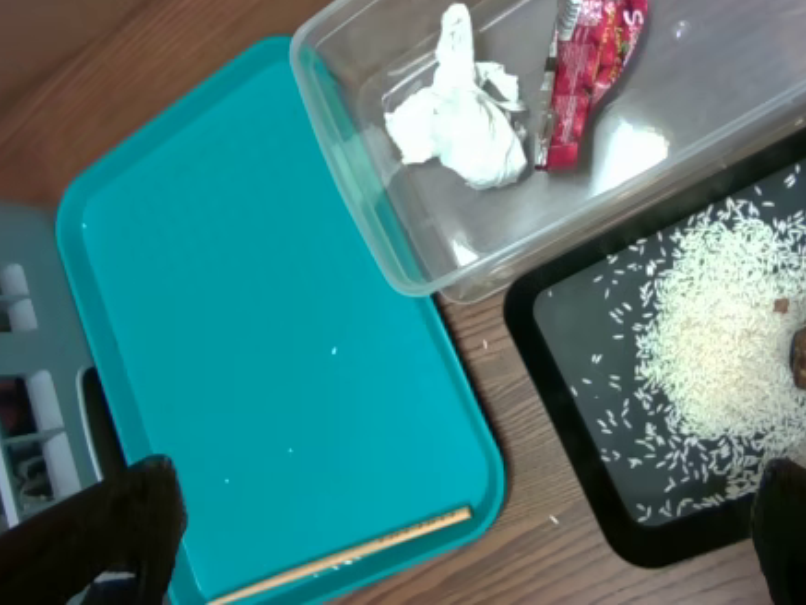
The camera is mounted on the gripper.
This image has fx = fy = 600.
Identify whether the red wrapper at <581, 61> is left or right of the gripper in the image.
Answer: I'd say right.
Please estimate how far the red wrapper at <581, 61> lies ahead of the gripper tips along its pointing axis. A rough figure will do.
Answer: Around 33 centimetres to go.
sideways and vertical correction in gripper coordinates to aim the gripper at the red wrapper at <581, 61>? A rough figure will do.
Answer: Shift 7 centimetres right and 3 centimetres up.
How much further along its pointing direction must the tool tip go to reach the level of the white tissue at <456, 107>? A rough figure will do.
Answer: I'd say 33 centimetres.
